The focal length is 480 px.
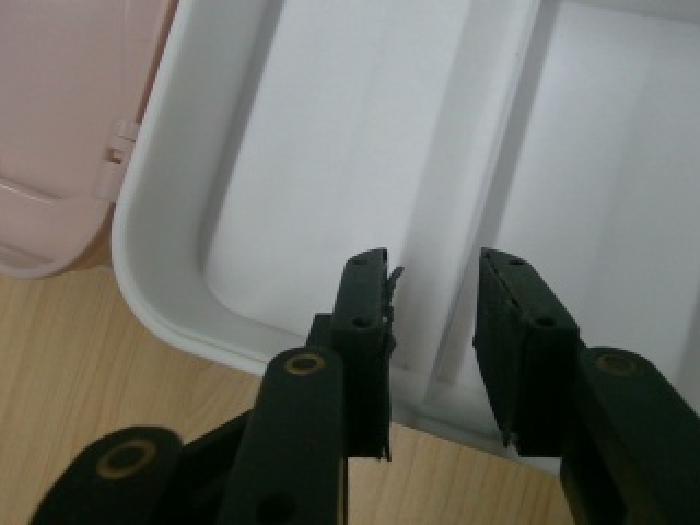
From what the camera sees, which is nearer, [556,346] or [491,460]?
[556,346]

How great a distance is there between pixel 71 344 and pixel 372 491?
17.6 centimetres

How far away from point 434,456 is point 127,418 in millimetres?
157

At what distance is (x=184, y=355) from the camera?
0.247m

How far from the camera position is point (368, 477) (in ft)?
0.731

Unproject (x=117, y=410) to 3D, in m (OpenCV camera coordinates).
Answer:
(-0.120, 0.077, 0.253)

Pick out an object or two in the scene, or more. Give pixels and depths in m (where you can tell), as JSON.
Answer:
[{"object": "divider", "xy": [473, 243]}, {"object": "lid", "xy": [33, 121], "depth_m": 0.171}]

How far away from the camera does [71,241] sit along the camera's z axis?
148mm

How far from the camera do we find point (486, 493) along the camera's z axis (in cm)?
21.1

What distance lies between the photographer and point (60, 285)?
0.870 feet

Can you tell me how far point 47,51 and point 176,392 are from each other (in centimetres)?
16.0

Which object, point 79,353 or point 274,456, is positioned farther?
point 79,353

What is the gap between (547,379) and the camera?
0.237 ft

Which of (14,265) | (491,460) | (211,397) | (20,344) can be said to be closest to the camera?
(14,265)

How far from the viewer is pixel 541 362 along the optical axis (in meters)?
0.072

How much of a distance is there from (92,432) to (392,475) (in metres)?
0.158

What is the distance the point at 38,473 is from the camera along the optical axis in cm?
26.1

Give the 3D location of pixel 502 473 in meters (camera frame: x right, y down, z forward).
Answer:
(0.069, 0.096, 0.210)
